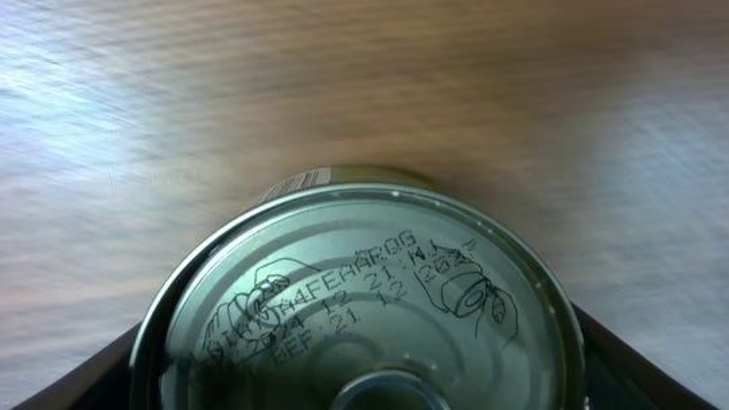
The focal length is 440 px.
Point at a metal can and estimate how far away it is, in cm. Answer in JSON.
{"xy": [363, 300], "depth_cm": 7.3}
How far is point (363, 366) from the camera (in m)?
0.074
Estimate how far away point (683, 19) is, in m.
0.101
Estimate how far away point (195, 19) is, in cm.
9.5
